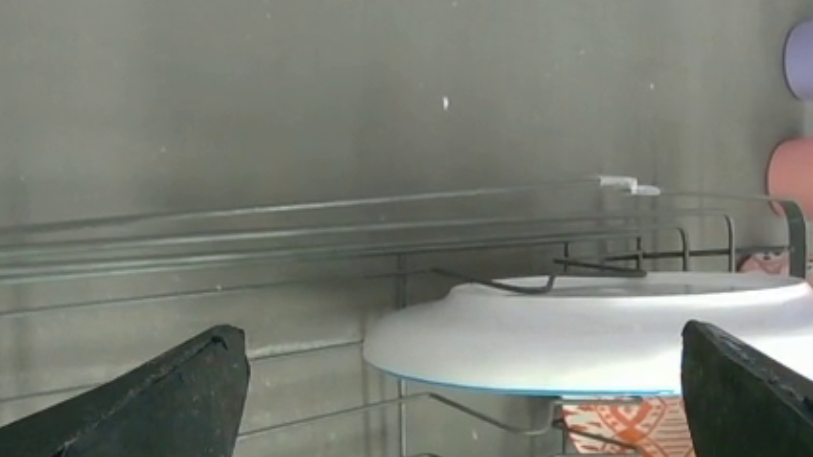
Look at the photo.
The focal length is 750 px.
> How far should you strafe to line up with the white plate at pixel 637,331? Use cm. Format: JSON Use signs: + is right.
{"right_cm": 5.0}
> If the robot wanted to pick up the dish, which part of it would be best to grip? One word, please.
Rim
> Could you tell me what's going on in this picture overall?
A white dish with a blue rim sits upside down on a wire rack in front of a plain grey surface, with two dark gripper fingers reaching in from the bottom corners. Something with an orange and white pattern shows beneath the dish. Parts of a purple object and a pink object are visible at the right edge.
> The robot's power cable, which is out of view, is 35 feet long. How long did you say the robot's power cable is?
35 feet
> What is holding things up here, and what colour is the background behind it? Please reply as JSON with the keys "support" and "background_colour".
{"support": "wire rack", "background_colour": "grey"}
